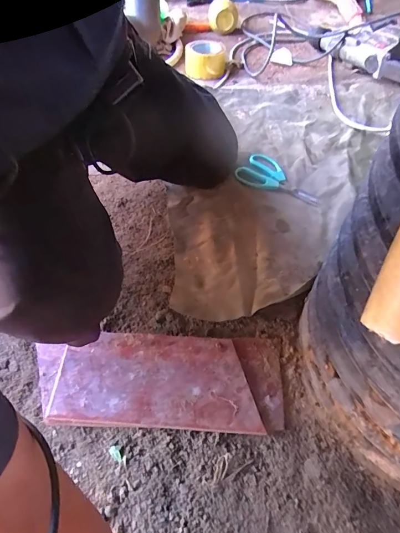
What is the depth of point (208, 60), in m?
0.921
